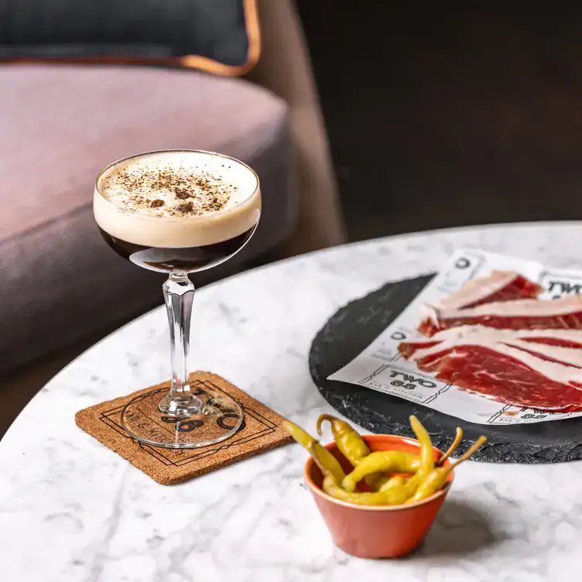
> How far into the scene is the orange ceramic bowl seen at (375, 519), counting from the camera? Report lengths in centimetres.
75.8 centimetres.
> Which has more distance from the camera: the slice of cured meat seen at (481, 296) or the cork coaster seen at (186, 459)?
The slice of cured meat.
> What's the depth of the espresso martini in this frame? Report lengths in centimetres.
86.0 centimetres.
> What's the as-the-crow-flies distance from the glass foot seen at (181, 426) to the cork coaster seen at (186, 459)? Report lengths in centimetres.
3.9 centimetres.
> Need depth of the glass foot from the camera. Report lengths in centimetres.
89.6 centimetres.
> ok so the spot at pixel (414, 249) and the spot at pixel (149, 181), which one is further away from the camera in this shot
The spot at pixel (414, 249).
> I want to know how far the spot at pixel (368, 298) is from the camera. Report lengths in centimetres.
104.1 centimetres.
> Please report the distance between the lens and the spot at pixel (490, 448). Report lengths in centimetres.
86.1 centimetres.
